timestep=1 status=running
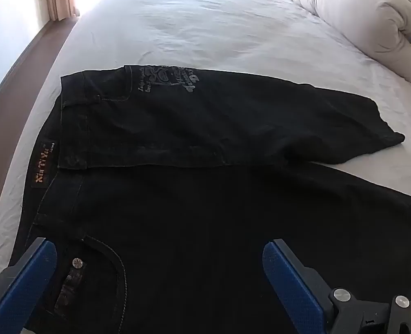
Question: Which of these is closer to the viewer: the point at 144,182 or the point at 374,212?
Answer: That would be the point at 144,182.

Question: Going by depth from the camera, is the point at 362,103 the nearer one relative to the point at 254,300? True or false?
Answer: False.

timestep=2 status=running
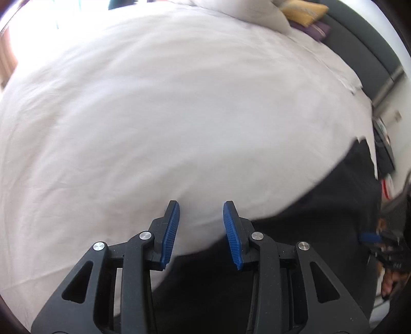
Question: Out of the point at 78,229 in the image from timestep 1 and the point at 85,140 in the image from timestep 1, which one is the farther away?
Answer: That's the point at 85,140 in the image from timestep 1.

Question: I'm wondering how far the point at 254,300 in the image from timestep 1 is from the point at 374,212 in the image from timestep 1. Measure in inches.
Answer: About 11.3 inches, straight-line.

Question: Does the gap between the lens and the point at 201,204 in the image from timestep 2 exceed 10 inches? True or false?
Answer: False.

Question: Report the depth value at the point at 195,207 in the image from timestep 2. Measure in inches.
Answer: It's about 6.2 inches away.

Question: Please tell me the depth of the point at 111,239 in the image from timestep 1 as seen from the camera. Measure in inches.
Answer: It's roughly 10.4 inches from the lens.

